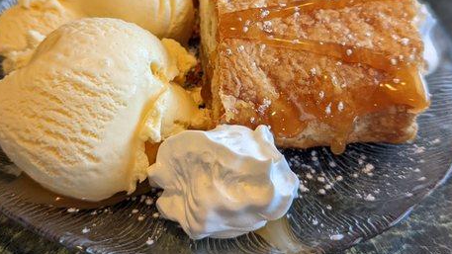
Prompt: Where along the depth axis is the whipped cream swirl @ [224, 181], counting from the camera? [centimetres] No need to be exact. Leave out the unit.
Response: 26

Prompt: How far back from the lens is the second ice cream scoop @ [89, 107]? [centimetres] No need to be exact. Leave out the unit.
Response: 27

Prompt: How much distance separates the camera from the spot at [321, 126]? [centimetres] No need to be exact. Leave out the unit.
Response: 29

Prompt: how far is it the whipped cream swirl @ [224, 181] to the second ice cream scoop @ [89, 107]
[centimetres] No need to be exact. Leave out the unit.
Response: 5

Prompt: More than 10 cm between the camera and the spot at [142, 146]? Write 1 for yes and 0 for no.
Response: 1

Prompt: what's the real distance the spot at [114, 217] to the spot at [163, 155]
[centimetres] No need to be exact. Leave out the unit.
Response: 3

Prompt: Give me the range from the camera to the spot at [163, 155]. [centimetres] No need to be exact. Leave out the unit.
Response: 27

